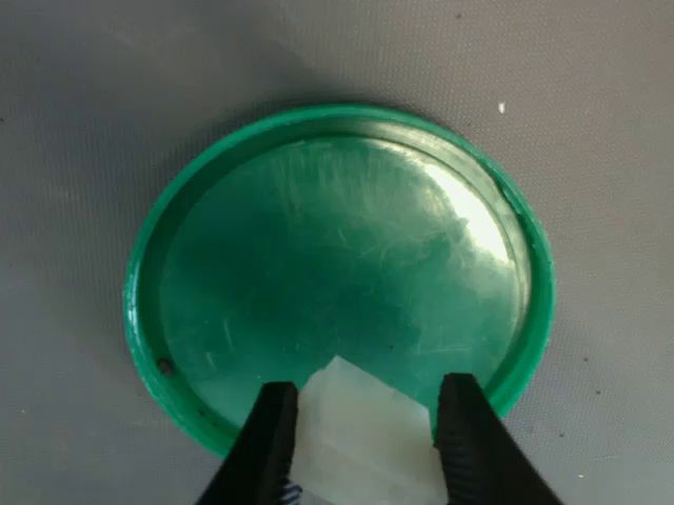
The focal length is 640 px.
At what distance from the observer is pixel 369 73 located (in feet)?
0.401

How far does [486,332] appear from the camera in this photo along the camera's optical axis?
14.5 cm

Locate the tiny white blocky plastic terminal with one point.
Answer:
(364, 442)

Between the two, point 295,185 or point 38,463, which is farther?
point 38,463

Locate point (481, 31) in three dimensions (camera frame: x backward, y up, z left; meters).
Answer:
(-0.120, 0.041, -0.027)

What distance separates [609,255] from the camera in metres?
0.139

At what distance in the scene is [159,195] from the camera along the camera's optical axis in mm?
129

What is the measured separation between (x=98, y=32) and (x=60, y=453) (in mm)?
97

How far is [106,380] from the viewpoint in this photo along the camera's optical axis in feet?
0.476

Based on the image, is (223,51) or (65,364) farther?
(65,364)

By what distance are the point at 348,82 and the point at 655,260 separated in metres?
0.077

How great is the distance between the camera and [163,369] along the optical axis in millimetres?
143

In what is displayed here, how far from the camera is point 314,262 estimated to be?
0.136 m

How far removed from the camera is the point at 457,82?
0.406ft

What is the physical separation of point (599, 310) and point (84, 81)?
0.117m

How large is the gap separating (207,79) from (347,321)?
59mm

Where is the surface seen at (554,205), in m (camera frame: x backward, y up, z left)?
(-0.134, 0.010, -0.045)
